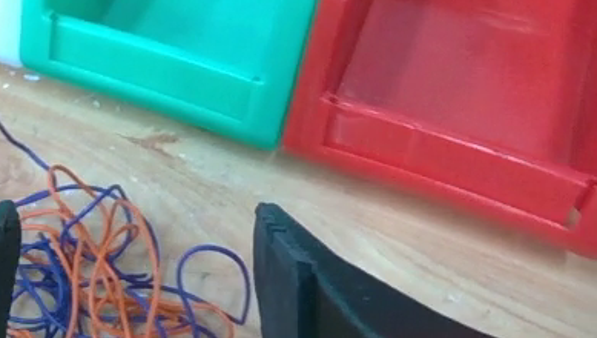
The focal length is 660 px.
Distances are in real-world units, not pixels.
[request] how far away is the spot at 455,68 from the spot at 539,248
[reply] 8.6 centimetres
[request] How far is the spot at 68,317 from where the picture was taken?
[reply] 25.7 centimetres
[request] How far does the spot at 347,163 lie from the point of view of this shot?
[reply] 26.0 centimetres
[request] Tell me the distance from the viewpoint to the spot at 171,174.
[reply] 28.8 centimetres
